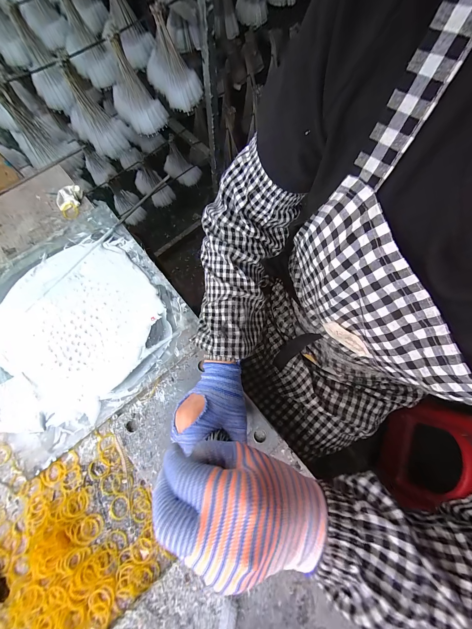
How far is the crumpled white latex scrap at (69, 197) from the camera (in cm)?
46.8
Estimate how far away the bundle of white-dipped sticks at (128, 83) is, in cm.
67.4
